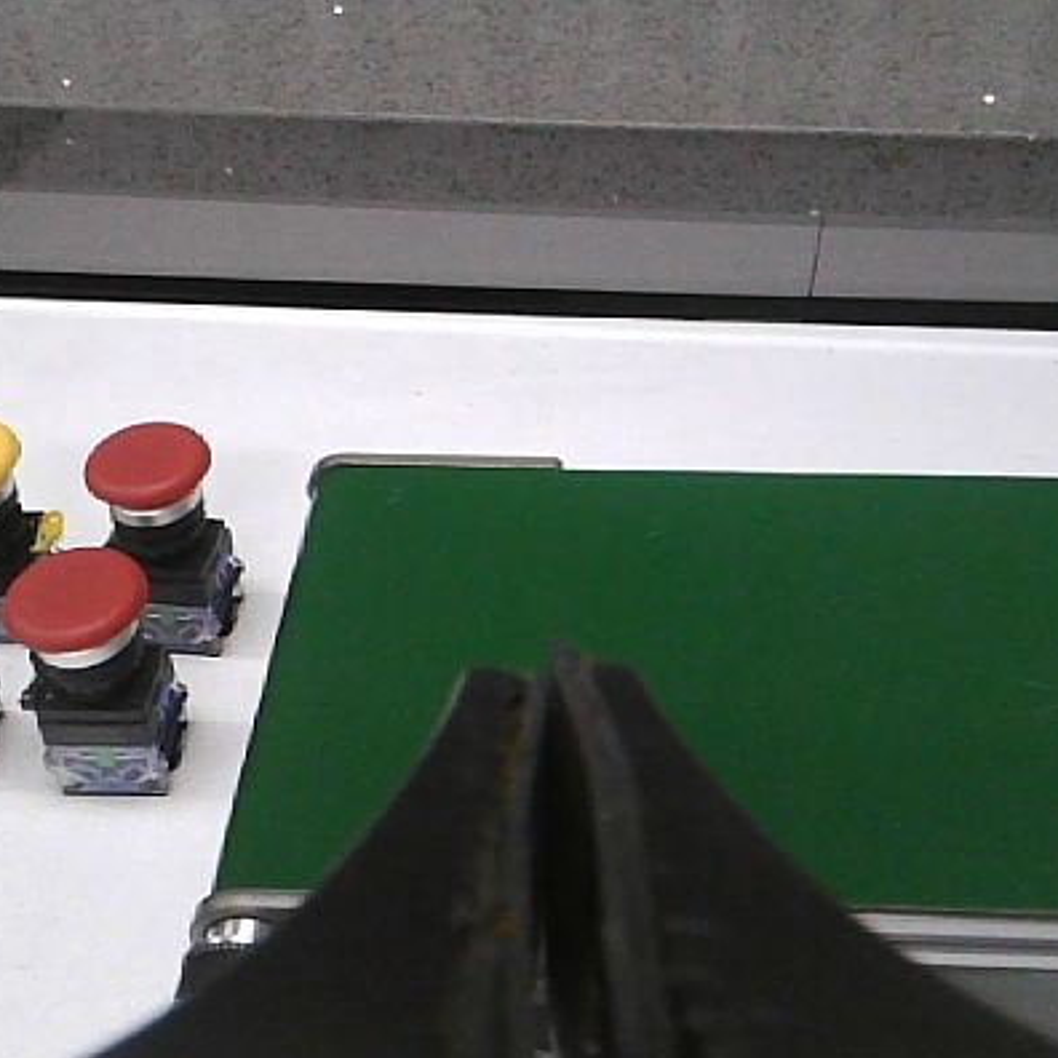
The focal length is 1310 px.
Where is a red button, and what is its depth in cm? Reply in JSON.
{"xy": [148, 468], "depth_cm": 40.3}
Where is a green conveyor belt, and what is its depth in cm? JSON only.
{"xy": [992, 695], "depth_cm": 34.2}
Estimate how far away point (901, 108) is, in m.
0.546
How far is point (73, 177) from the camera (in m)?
0.575
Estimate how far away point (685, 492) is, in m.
0.403
